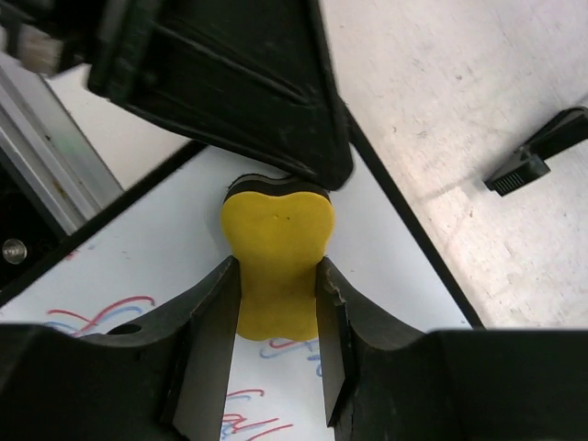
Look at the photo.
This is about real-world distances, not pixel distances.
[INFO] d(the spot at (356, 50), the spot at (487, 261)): 177 mm
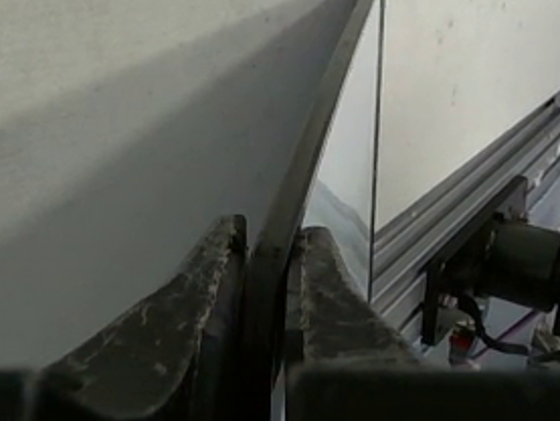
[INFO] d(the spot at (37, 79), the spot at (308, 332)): 153 mm
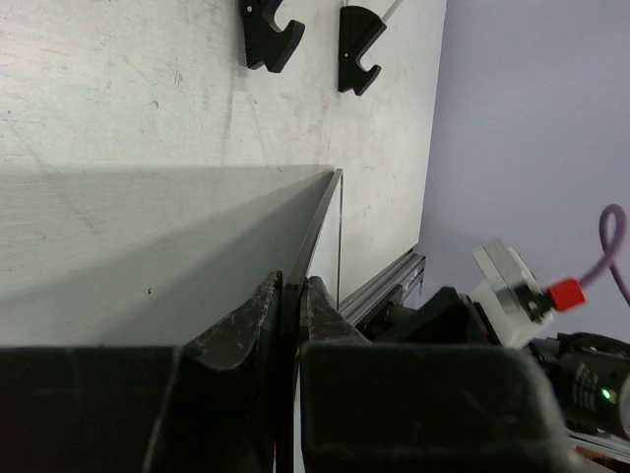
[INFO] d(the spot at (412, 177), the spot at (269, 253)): 443 mm
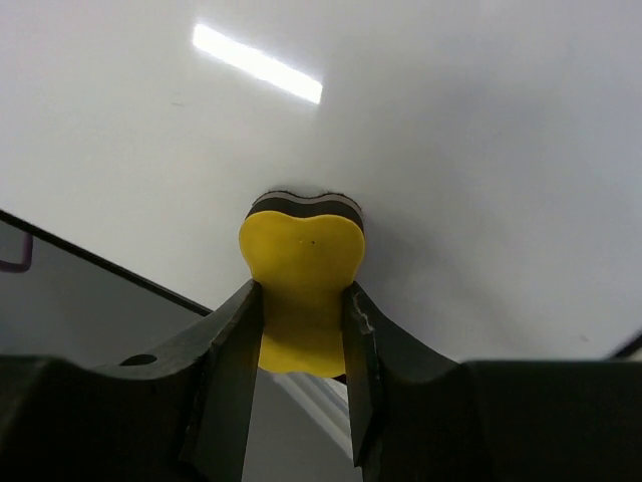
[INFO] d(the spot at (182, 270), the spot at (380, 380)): 120 mm
